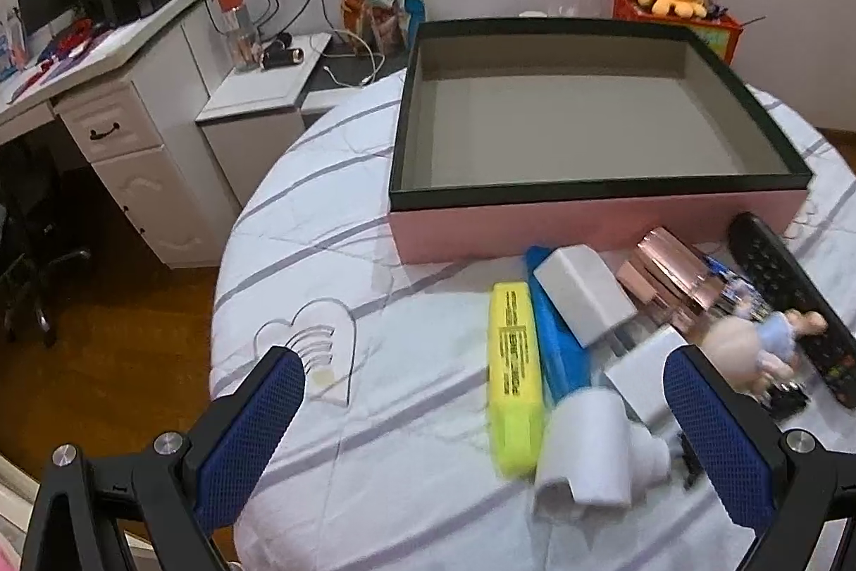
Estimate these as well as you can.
### width check, the yellow highlighter at (x=516, y=404) vs 0.014 m: is it wider
Yep

### Could you check which is nearer to the camera, the black remote at (x=758, y=252) or the yellow highlighter at (x=516, y=404)?
The yellow highlighter

